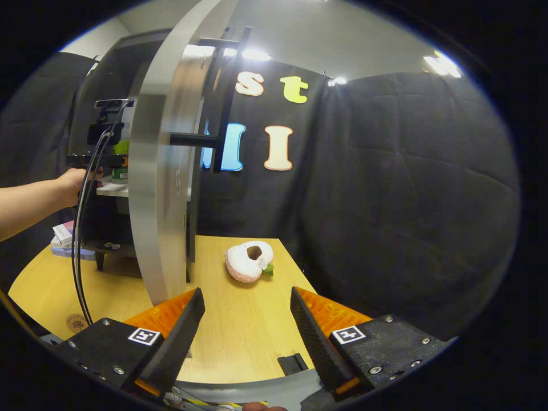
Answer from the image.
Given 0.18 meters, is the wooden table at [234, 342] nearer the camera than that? No.
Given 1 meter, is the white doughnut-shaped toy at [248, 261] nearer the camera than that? Yes.
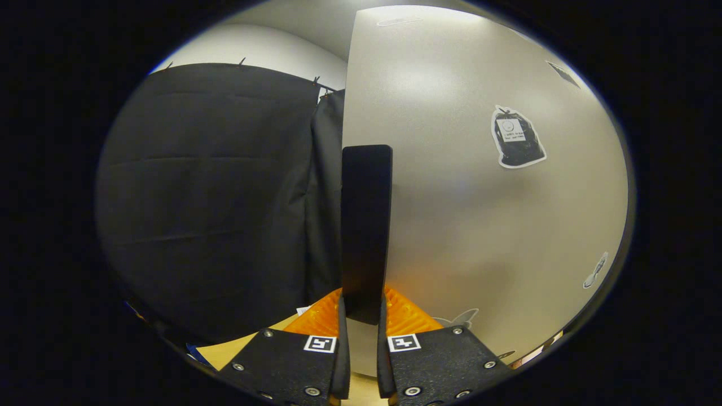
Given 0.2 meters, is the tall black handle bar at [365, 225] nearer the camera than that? Yes.
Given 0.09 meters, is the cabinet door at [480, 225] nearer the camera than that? No.
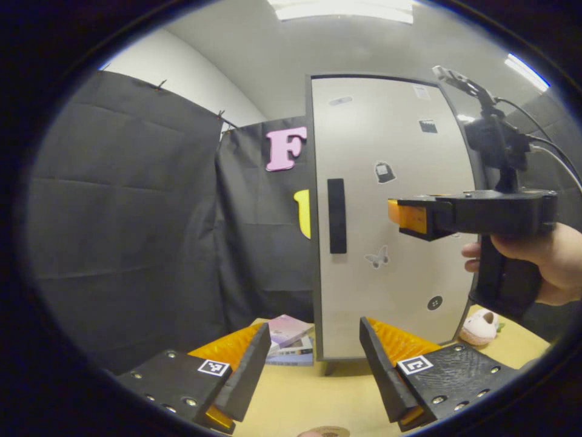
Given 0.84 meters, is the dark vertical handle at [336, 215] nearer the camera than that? Yes.
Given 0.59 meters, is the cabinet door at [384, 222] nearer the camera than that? Yes.
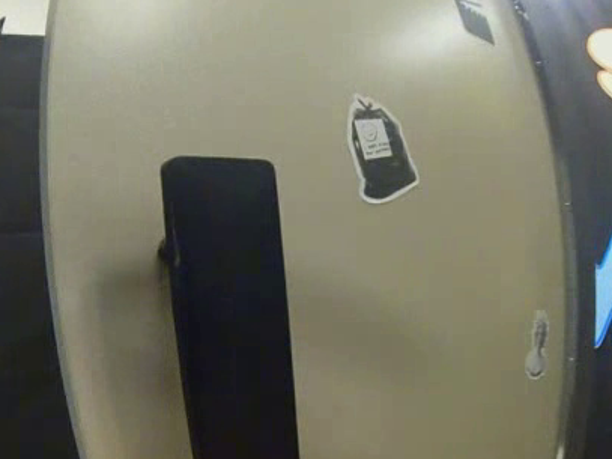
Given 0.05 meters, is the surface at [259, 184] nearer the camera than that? No.
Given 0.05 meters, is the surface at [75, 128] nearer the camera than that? No.
